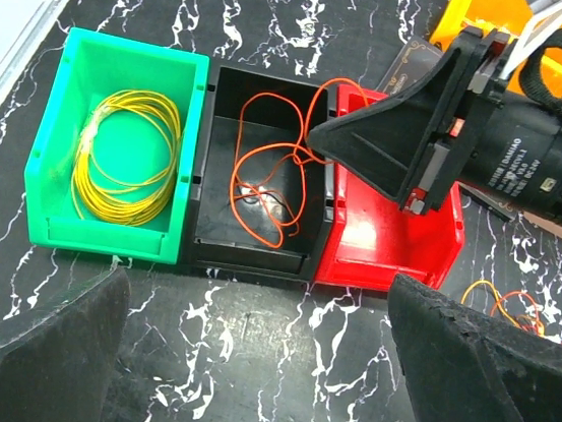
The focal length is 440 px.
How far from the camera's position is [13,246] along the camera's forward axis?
1.217 feet

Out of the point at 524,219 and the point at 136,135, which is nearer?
the point at 136,135

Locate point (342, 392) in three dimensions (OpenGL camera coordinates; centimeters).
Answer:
(5.6, -16.5, -39.5)

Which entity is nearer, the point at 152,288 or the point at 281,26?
the point at 152,288

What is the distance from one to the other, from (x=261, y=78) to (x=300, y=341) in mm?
243

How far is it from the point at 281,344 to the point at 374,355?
9.2 cm

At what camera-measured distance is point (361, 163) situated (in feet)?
0.965

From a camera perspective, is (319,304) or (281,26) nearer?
(319,304)

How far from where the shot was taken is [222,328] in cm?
38.9

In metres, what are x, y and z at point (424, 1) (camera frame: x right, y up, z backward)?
(0.195, 0.285, -0.614)

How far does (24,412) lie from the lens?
82 mm

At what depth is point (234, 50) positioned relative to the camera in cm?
50.5

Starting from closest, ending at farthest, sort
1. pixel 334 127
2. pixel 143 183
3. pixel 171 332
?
pixel 334 127 < pixel 171 332 < pixel 143 183

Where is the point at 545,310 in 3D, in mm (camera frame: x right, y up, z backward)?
(286, -108, -480)

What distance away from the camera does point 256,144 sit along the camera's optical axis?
18.29 inches

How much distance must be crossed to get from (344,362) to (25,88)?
1.335 feet

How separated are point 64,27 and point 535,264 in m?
0.576

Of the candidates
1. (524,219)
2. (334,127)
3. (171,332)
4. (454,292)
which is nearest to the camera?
(334,127)

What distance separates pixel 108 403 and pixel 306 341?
17.8 cm

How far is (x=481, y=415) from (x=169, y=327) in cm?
33.0

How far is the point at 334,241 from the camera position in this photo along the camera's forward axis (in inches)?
14.72

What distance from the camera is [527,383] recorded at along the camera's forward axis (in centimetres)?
7.1

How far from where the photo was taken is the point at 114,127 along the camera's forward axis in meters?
0.428
